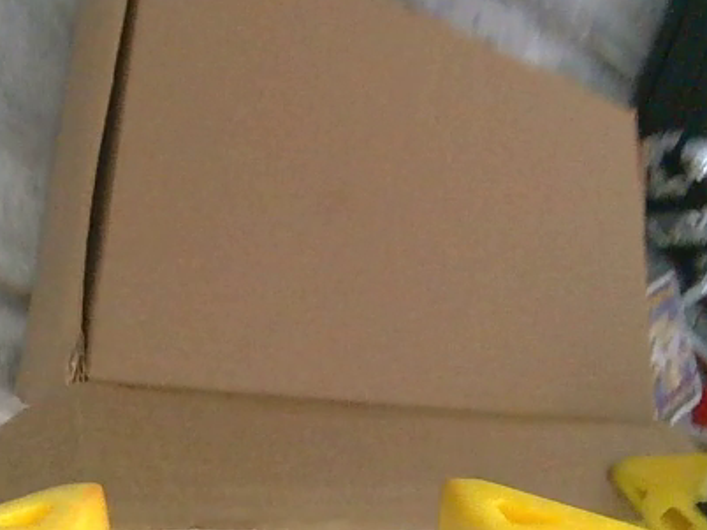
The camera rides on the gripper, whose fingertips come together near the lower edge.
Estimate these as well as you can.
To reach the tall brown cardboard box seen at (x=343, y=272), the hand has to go right.
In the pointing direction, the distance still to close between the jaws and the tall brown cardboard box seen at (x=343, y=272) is 5.7 inches.
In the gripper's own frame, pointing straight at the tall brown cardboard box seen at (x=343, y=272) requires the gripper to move down.
